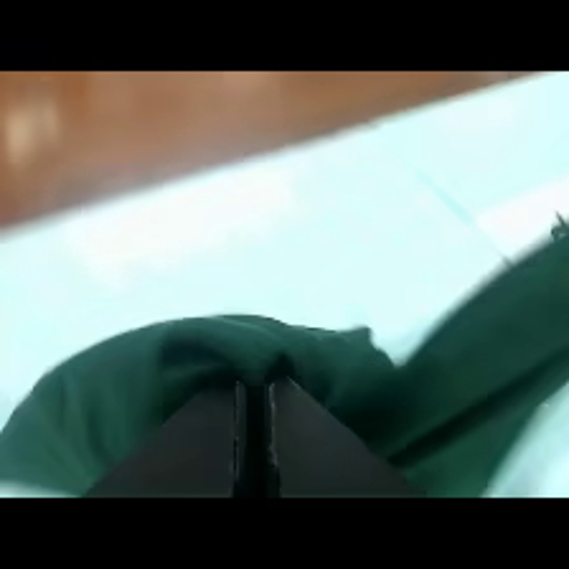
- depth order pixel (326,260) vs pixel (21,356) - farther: Pixel (326,260).
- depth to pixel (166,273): 80.9cm.
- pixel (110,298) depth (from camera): 76.3cm.
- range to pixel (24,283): 74.5cm.
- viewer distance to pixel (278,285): 84.5cm.
